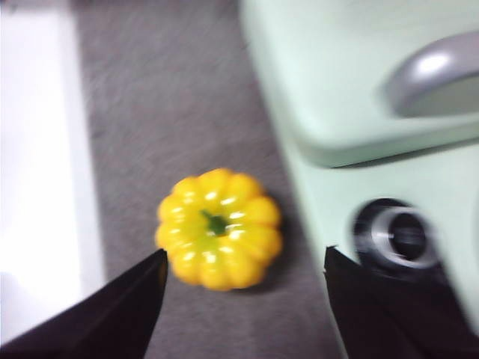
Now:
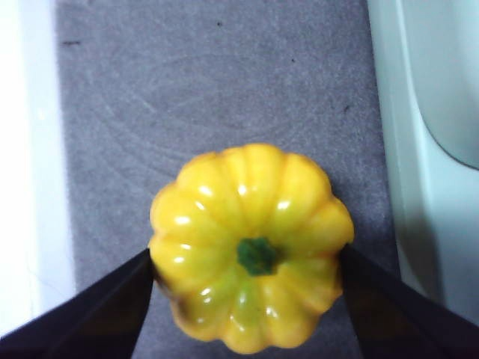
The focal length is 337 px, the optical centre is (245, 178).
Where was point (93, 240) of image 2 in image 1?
[117, 250]
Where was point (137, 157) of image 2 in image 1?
[142, 196]
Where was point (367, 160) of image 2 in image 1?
[283, 181]
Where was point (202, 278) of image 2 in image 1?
[184, 241]
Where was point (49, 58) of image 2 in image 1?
[85, 144]
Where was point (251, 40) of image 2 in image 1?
[206, 122]
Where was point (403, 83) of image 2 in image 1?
[282, 132]
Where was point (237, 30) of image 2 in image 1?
[197, 117]
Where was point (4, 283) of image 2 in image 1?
[58, 287]
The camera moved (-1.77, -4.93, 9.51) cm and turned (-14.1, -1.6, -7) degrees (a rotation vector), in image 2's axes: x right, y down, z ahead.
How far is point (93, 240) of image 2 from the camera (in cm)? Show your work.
Same point in image 1: (117, 250)
Lens distortion: small
With the camera's turn undone = (117, 250) rotated by (14.1, 1.6, 7) degrees = (127, 151)
Parallax in y = 151 - 240 = -89 px
Pixels from centre = 151 - 178 = -27 px
Depth = (focal length × move down - pixels from centre × move ahead) / parallax = (337 × (-4.93) - (-27) × 9.51) / (-89) = (-1661.41 - (-256.77)) / (-89) = -1404.64 / (-89) = 15.8 cm
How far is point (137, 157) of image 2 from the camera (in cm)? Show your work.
Same point in image 1: (142, 196)
Lens distortion: small
With the camera's turn undone = (142, 196) rotated by (14.1, 1.6, 7) degrees = (154, 100)
Parallax in y = 100 - 157 = -57 px
Pixels from centre = 100 - 178 = -78 px
Depth = (focal length × move down - pixels from centre × move ahead) / parallax = (337 × (-4.93) - (-78) × 9.51) / (-57) = (-1661.41 - (-741.78)) / (-57) = -919.63 / (-57) = 16.1 cm
